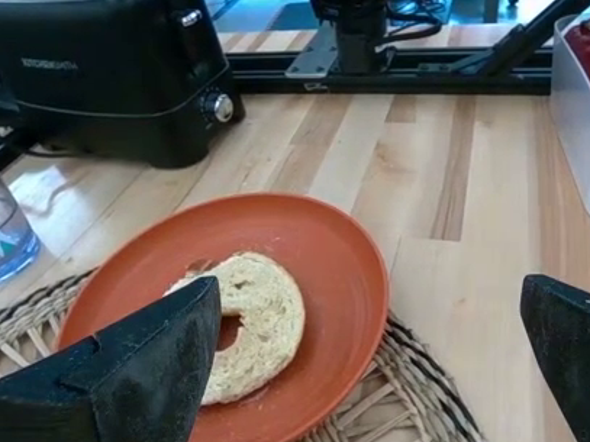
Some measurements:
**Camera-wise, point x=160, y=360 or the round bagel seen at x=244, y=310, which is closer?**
point x=160, y=360

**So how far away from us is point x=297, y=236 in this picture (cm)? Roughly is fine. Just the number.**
33

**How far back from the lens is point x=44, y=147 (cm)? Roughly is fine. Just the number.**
55

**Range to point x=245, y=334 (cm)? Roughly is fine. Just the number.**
27

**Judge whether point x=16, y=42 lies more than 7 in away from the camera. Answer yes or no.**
Yes.

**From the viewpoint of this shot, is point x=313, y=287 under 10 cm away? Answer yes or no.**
No.

